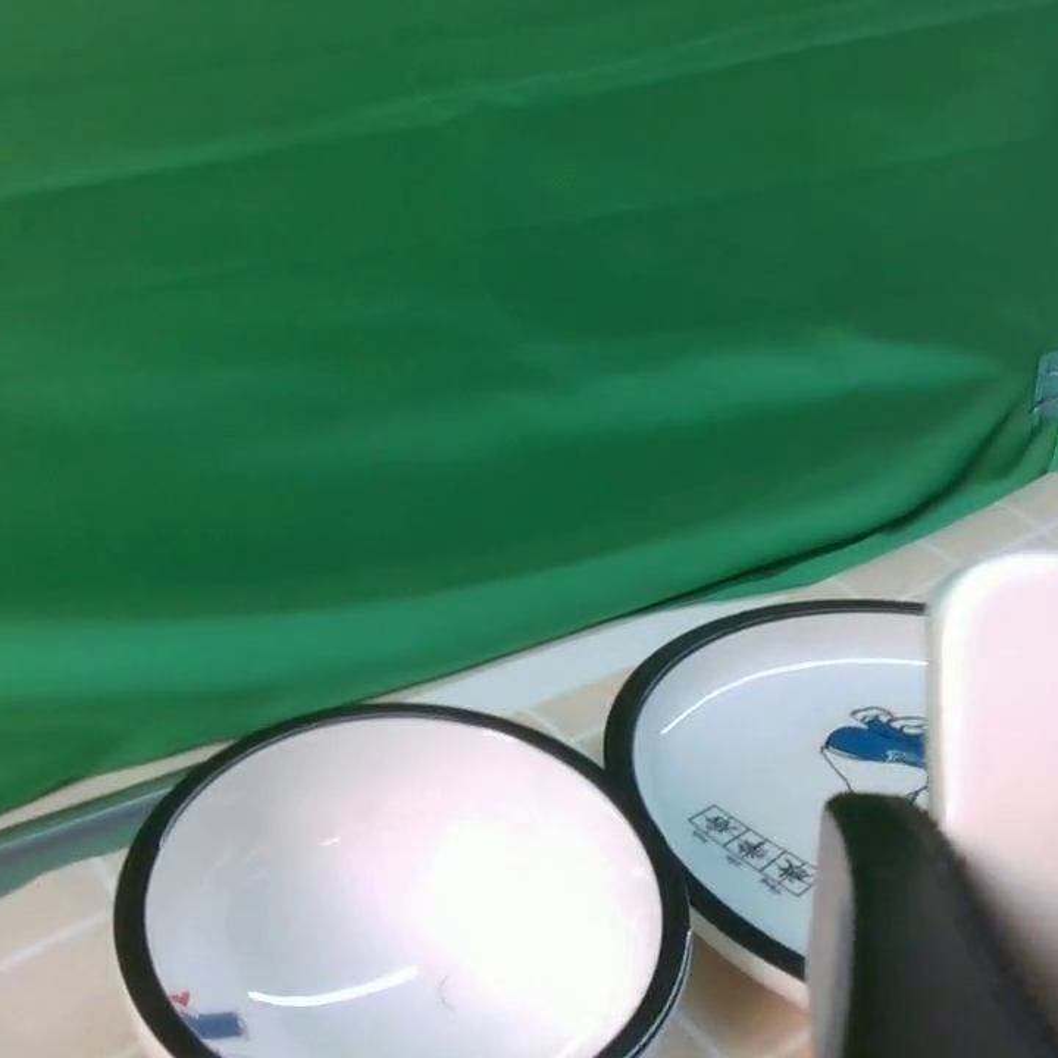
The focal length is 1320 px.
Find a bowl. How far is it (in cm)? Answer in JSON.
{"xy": [404, 894], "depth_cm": 29.5}
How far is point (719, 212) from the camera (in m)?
0.433
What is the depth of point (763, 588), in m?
0.488
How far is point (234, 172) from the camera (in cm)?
34.1
